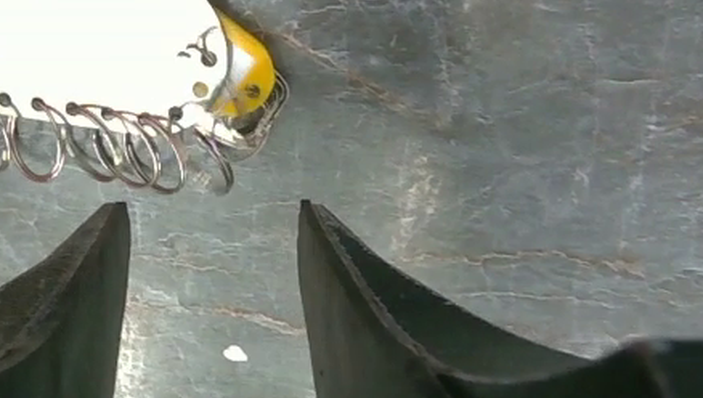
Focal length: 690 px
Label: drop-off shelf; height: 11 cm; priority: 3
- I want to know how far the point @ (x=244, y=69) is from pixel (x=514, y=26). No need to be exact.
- 63 mm
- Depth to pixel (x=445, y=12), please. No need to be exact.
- 162 mm
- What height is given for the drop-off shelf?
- 11 cm
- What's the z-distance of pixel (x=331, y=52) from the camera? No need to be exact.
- 168 mm
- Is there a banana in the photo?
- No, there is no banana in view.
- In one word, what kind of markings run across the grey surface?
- Veins
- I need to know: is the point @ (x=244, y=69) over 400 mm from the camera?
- no
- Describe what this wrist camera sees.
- Two dark gripper fingers reach in from the bottom over a grey, stone-like surface. At the upper left is a white, flat object with a row of metal rings along its edge and a shiny yellow and silver piece at its corner.
